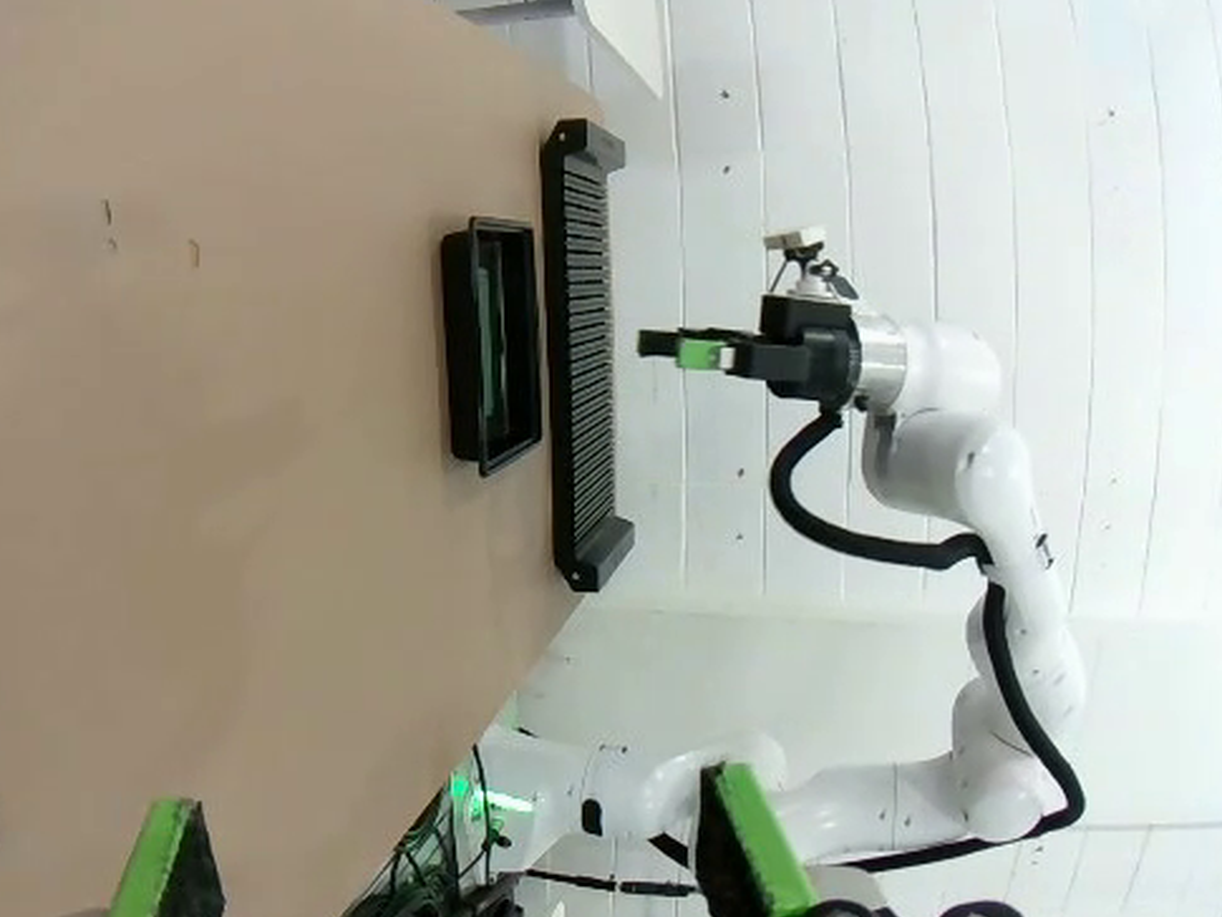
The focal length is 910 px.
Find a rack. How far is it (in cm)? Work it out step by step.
Location: (578, 361)
Endpoints: (580, 119), (593, 590)
Apparent size = sqrt((593 - 580)^2 + (590 - 119)^2) = 471 px
Actual size ≈ 47.5 cm
Distance from the camera = focal length * actual size / apparent size = 910 * 47.5 / 471 = 91.8 cm
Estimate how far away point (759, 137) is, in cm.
186.3
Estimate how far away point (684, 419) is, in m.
2.049
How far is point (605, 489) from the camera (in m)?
1.032
